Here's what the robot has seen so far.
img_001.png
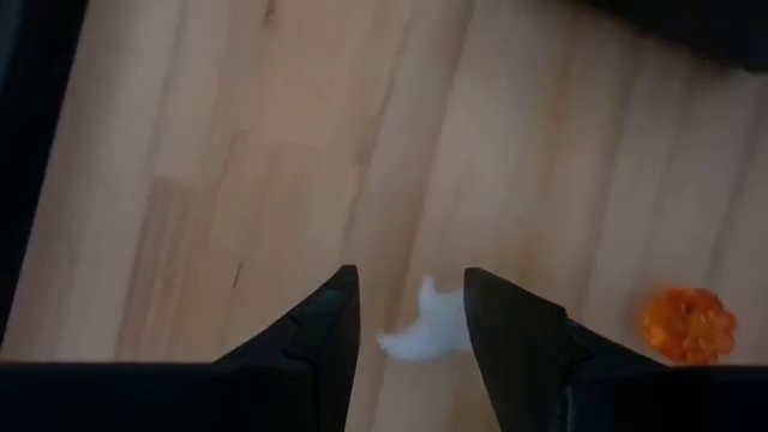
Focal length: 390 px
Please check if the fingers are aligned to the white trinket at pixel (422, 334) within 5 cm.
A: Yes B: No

A

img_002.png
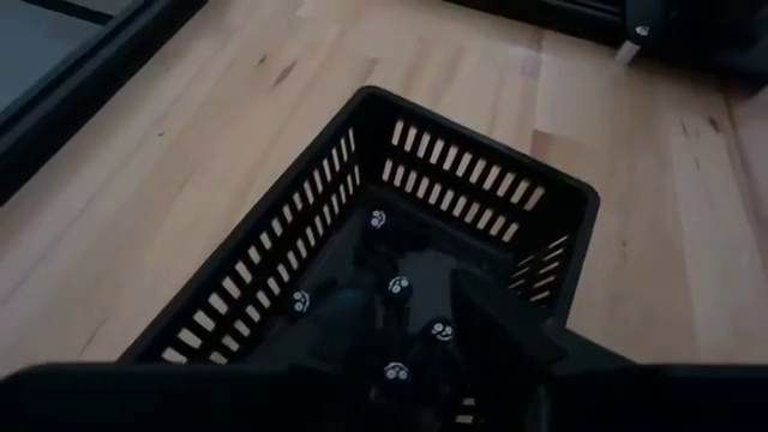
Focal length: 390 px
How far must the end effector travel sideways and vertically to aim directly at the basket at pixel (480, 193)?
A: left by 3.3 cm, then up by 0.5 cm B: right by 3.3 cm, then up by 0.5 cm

B

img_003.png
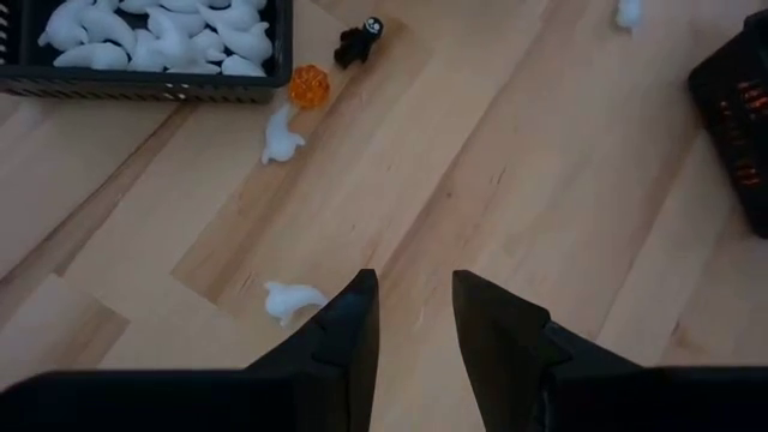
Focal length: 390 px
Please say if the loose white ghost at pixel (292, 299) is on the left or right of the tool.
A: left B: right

A

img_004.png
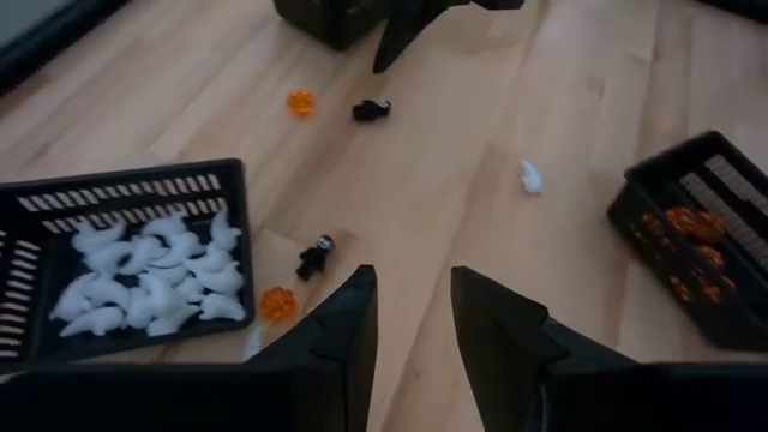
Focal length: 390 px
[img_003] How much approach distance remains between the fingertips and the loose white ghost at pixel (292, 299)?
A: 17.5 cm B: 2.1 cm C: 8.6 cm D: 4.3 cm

C

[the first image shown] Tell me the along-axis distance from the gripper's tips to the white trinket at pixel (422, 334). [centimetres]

0.7 cm

